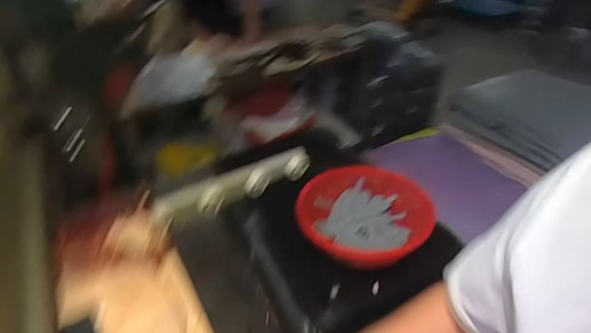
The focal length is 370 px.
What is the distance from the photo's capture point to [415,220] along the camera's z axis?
1.190m

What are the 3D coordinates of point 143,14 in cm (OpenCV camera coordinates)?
(-82.8, -82.8, 202.8)

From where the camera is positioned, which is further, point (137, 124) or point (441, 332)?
point (137, 124)

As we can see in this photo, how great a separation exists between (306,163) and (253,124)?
1.017 meters

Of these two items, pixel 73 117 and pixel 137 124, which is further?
pixel 137 124

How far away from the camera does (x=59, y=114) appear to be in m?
0.884

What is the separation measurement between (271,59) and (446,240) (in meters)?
0.904

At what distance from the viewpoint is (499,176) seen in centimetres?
146.2

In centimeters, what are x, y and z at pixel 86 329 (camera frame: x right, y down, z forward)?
(-28.9, 22.6, 51.4)

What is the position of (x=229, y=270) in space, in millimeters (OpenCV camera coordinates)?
(-291, 456, 1639)

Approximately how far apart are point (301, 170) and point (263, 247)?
375 millimetres

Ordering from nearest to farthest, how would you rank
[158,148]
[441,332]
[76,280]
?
[441,332], [76,280], [158,148]

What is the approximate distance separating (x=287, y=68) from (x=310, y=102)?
11.07 inches

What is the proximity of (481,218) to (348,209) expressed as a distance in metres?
0.607

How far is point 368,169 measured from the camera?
50.60 inches

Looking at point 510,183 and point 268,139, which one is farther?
point 268,139

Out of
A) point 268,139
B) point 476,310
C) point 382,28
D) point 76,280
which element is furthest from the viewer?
point 382,28

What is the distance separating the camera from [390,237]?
3.762 ft

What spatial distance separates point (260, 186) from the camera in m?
0.801

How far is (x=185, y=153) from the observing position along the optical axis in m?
1.599

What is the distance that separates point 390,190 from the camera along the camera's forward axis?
1.246 m

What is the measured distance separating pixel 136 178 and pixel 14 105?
89.8cm

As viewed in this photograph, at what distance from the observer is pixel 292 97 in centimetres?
170.7
